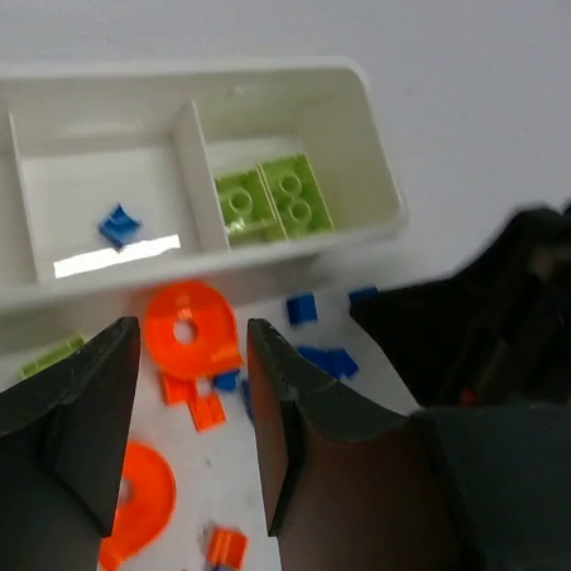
> Which border of the frame, left or right, lies nearest the orange disc at column 192, row 302?
left
> If you swept your gaze across the photo from one side edge to the other, which edge, right or left, should you start from to reach the orange disc at column 192, row 302 as early as possible?
left
> With a dark bar growing down from the image's top, would the small orange square at column 206, row 409 stay uncovered longer than the orange disc at column 192, row 302?
yes
